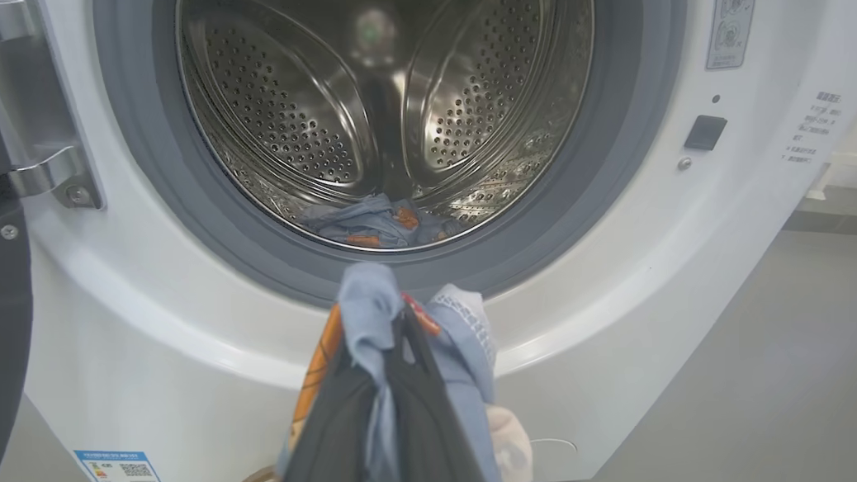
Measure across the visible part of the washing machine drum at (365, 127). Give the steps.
Real size ≈ 31.7 cm
Opposite edges: (122, 127), (656, 127)
Size in pixels = 656 - 122 = 534 px
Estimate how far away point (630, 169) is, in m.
0.27
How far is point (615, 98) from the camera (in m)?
0.26
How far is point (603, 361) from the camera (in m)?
0.36
